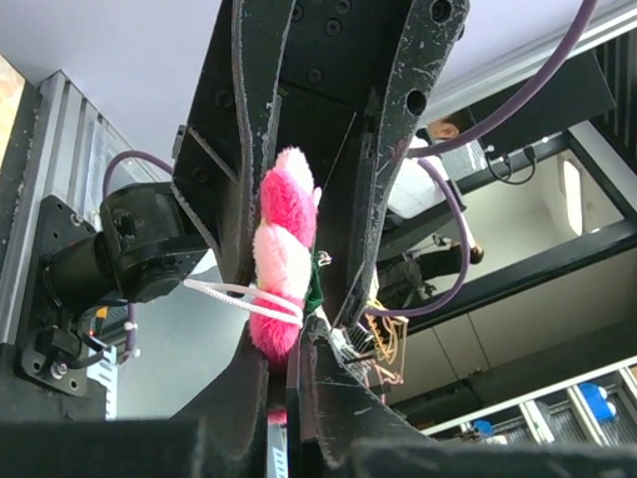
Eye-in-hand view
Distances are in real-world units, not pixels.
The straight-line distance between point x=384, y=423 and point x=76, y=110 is 677 millimeters.
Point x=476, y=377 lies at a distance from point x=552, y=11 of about 3994 millimeters.
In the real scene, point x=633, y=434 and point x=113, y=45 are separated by 3601 millimeters, point to point.
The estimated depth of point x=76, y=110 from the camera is 655 millimeters.
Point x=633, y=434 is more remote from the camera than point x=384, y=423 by 3138 millimeters.
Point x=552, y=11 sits 738 millimeters from the camera.
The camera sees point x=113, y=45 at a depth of 650 millimeters.
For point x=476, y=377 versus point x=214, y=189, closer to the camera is point x=214, y=189.
